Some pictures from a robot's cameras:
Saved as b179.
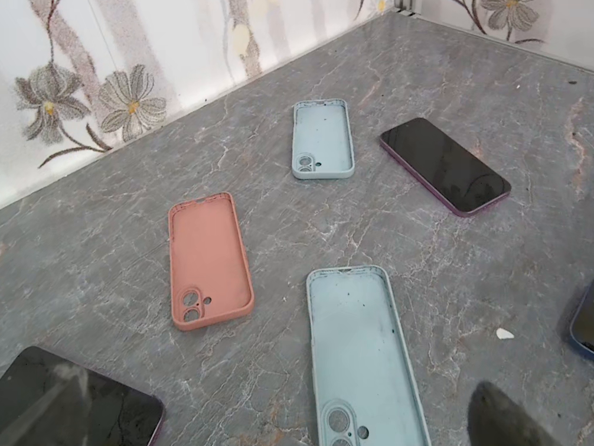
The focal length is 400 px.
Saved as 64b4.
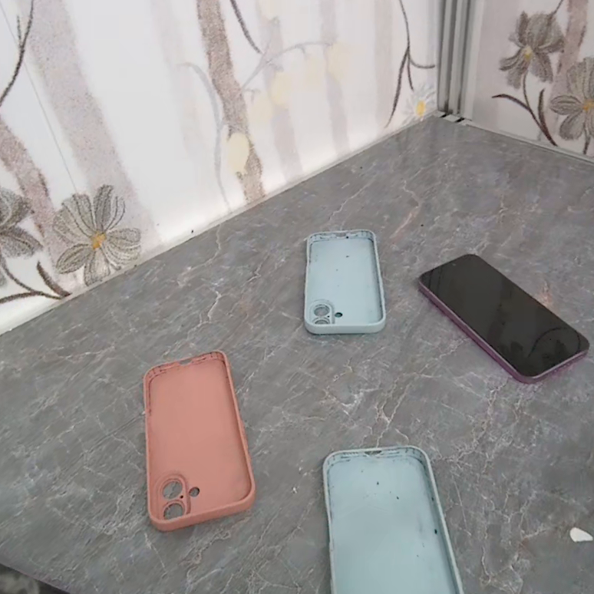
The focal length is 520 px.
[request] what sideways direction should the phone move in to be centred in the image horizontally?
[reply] Left
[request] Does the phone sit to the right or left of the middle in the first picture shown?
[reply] Right
